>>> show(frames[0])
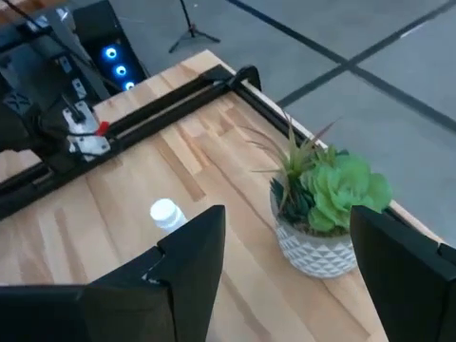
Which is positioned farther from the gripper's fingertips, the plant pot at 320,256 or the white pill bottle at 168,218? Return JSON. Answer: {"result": "white pill bottle"}
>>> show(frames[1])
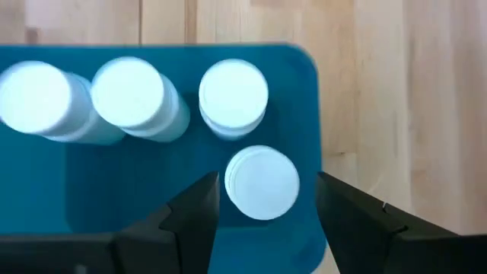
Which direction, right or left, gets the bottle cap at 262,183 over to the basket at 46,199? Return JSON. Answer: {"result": "left"}
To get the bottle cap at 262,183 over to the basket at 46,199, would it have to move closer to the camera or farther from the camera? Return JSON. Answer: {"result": "farther"}
